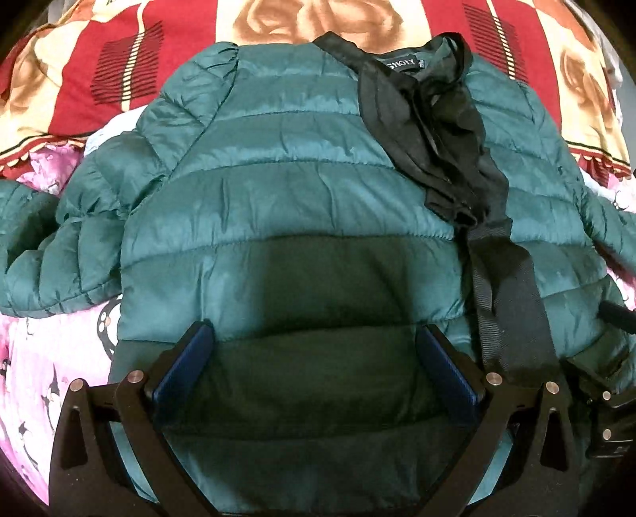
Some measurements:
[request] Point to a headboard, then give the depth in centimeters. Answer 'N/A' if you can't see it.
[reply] N/A
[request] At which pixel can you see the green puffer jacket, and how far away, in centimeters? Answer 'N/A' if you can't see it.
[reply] (x=278, y=190), 13.3cm
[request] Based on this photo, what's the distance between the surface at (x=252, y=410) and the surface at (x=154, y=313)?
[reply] 7.0cm
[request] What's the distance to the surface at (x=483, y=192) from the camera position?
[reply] 13.8cm
